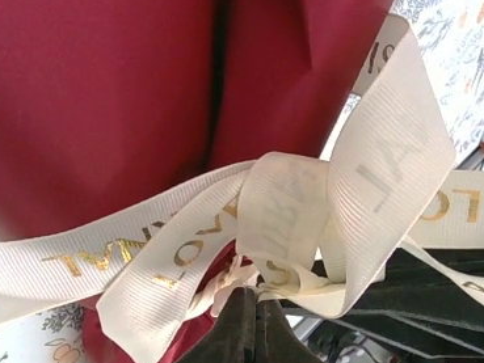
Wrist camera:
[INFO] the paper at x=85, y=53 forward offset from the fingertips along the gripper's pointing direction (centimetres): 1.7
[INFO] gripper advance to level with the ribbon at x=295, y=216 (centimetres): 1.1
